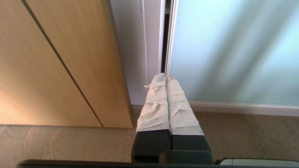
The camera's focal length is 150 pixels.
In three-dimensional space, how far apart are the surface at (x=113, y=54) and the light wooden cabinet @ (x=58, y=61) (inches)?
approx. 6.1in

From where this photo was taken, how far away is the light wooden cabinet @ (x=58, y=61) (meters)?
approx. 0.402m

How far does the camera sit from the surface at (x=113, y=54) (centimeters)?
approx. 38.6cm

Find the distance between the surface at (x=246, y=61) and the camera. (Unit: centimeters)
approx. 57.1cm

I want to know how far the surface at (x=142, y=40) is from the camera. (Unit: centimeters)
approx. 48.1cm

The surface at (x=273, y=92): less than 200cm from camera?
yes

